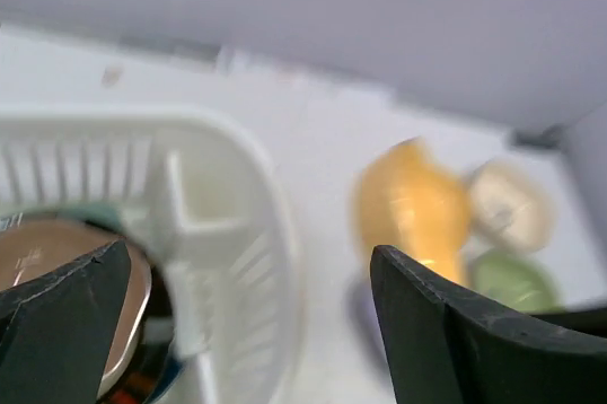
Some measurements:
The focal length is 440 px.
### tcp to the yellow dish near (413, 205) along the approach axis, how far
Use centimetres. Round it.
7 cm forward.

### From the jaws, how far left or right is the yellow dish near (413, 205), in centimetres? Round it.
About 9 cm right.

